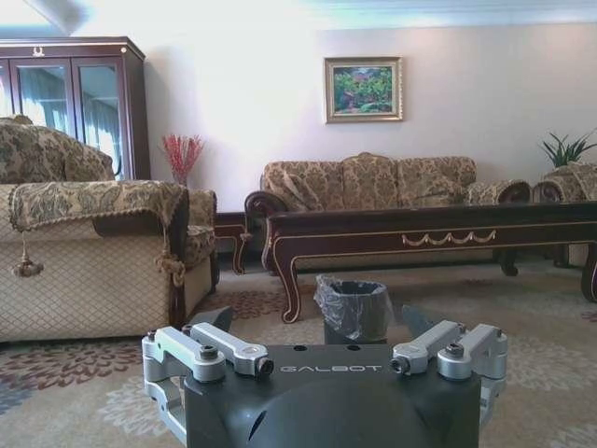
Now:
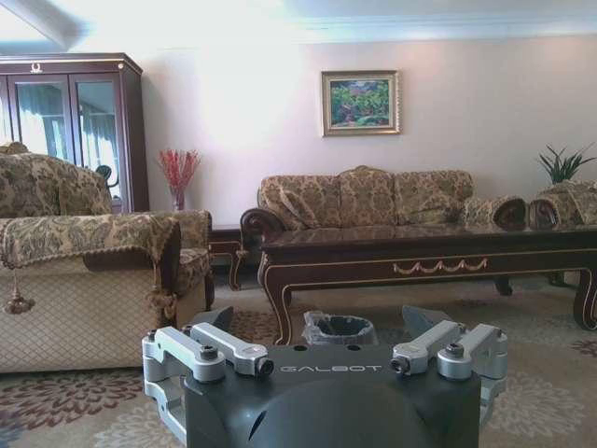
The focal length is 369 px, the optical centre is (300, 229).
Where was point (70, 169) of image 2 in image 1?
[75, 144]
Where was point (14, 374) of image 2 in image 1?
[22, 343]
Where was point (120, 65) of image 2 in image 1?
[123, 49]
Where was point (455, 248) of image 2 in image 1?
[464, 220]
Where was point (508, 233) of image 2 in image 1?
[517, 206]
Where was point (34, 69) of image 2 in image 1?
[36, 53]
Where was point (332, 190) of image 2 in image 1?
[336, 176]
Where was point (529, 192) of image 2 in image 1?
[532, 177]
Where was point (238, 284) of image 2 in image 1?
[242, 267]
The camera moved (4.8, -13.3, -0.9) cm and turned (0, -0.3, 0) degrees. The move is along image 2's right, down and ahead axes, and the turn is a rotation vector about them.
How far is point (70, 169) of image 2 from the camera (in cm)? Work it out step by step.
Same point in image 1: (75, 144)
Lens distortion: small
Without the rotation = (75, 144) rotated by (0, 0.3, 0) degrees = (78, 144)
Shift in y = 144 − 169 = -25 px
Pixels from centre = 144 − 229 = -85 px
Depth = (focal length × move down − pixels from centre × move ahead) ÷ shift = (369 × (-13.3) − (-85) × (-0.9)) ÷ (-25) = (-4907.7 − 76.5) ÷ (-25) = -4984.2 ÷ (-25) = 199.4 cm
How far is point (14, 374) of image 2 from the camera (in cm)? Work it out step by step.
Same point in image 1: (22, 343)
Lens distortion: small
Without the rotation = (22, 343) rotated by (0, 0.3, 0) degrees = (25, 343)
Shift in y = 343 − 374 = -31 px
Pixels from centre = 343 − 229 = 114 px
Depth = (focal length × move down − pixels from centre × move ahead) ÷ shift = (369 × (-13.3) − 114 × (-0.9)) ÷ (-31) = (-4907.7 − (-102.6)) ÷ (-31) = -4805.1 ÷ (-31) = 155.0 cm
